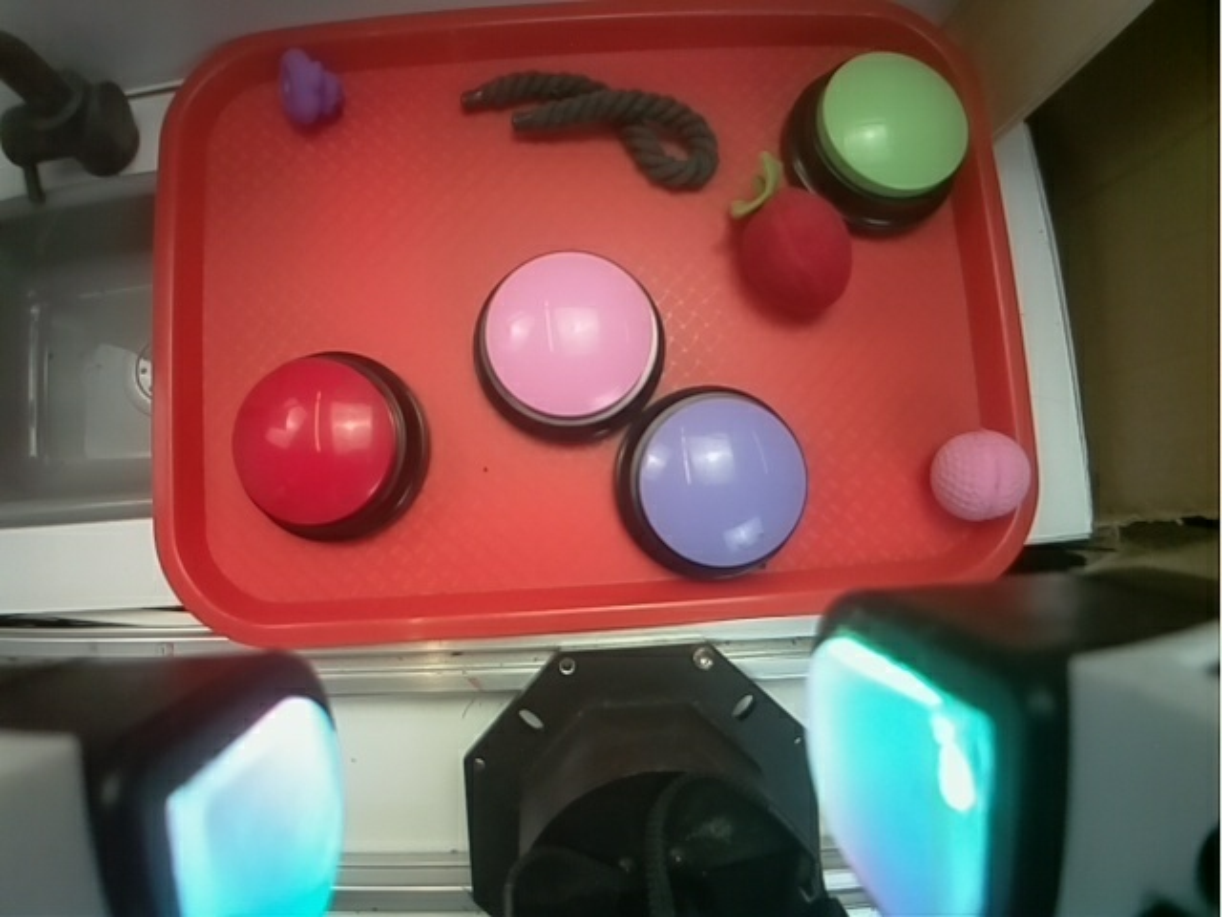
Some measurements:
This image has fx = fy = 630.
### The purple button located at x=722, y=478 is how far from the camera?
It's 26.2 centimeters away.

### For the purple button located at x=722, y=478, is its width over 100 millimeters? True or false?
false

